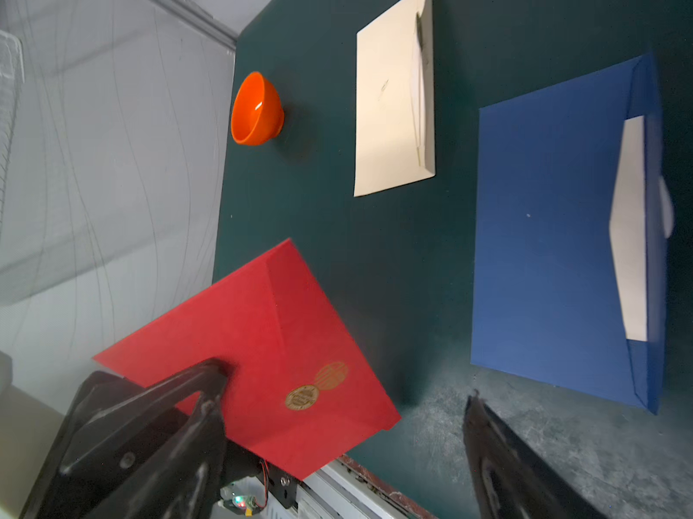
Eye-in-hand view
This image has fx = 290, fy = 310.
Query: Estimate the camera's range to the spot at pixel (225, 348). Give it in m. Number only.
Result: 0.173
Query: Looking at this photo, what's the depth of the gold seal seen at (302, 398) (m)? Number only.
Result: 0.223
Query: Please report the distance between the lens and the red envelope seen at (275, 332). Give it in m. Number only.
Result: 0.181
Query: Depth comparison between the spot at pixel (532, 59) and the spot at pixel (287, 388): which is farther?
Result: spot at pixel (532, 59)
